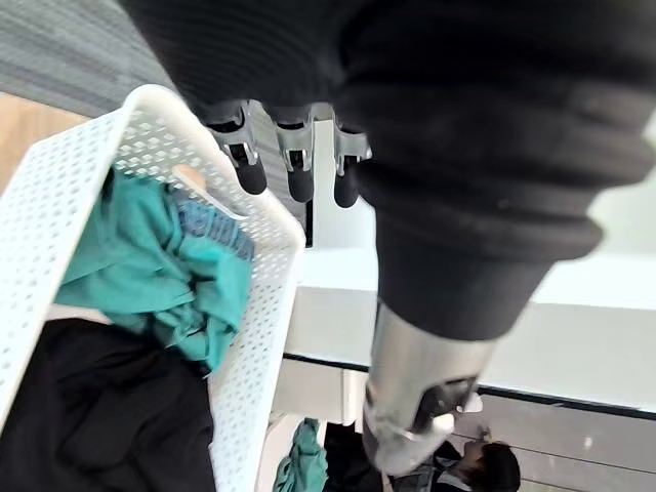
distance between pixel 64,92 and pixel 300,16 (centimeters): 86
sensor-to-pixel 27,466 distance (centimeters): 20
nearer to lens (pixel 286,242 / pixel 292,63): pixel 292,63
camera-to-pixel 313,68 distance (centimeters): 6
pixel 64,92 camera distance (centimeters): 63
